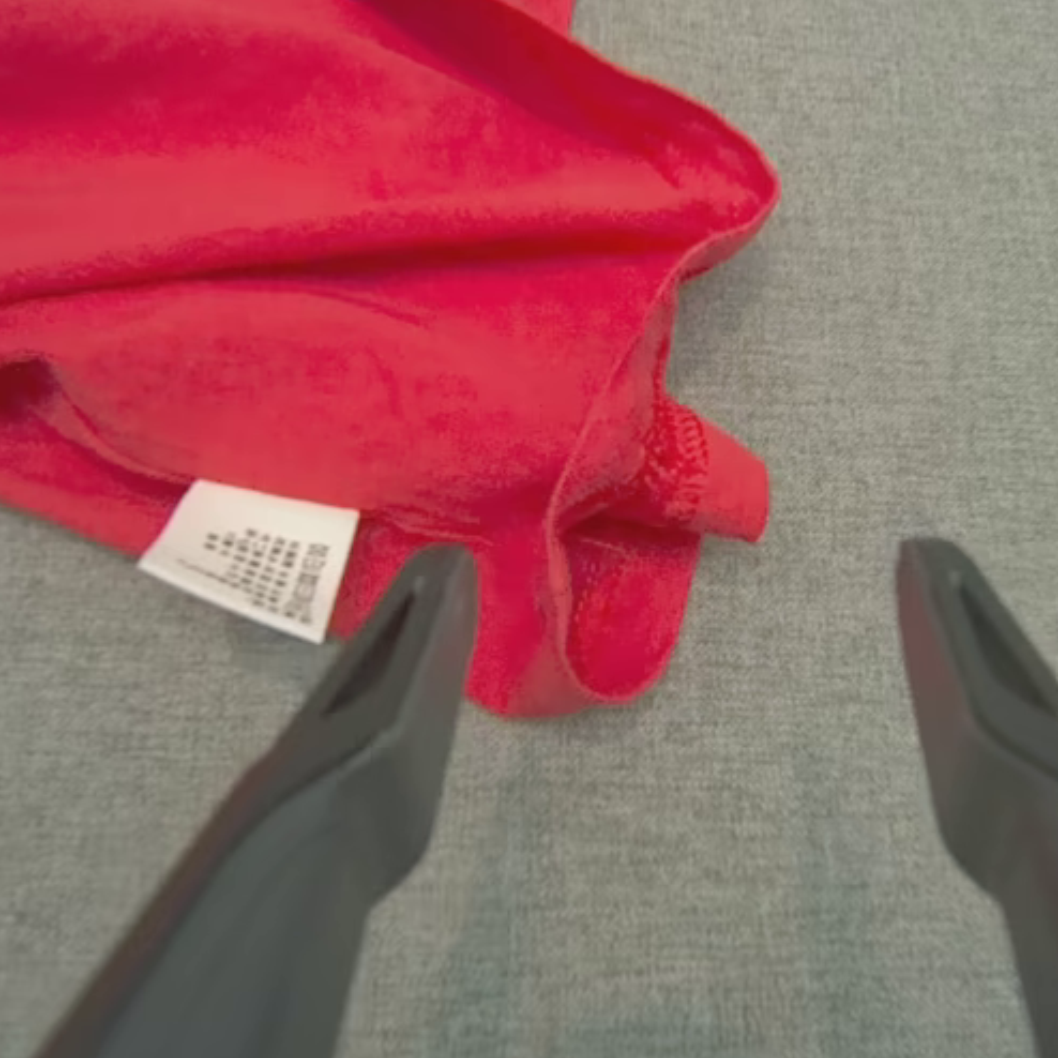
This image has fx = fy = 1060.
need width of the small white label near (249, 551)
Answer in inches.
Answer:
About 0.7 in
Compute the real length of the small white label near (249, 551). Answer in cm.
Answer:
About 2.7 cm
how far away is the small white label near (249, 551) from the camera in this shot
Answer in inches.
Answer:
About 6.4 in
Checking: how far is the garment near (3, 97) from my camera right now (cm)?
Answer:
About 18.5 cm
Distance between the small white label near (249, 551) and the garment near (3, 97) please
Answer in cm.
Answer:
About 9.9 cm
